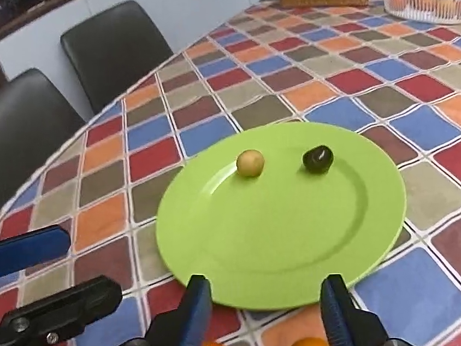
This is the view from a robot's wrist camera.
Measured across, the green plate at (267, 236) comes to 21.4 cm.
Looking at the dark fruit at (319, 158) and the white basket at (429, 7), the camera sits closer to the dark fruit.
